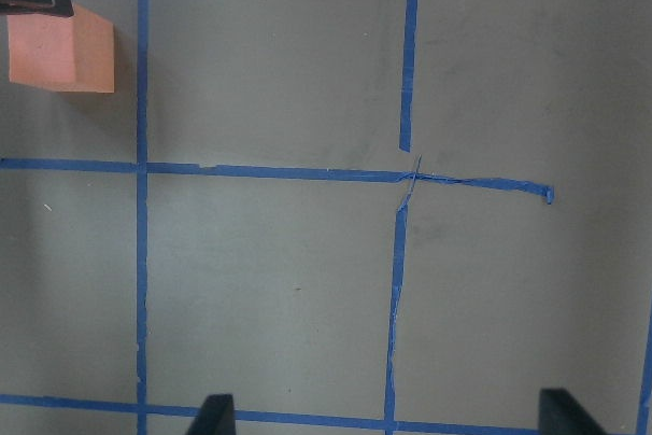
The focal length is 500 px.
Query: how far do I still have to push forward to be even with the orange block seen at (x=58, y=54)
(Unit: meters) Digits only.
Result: 0.26
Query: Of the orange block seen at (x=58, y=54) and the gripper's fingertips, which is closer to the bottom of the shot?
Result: the gripper's fingertips
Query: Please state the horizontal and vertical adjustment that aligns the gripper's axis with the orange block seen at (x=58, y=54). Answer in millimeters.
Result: 246 to the left, 168 up
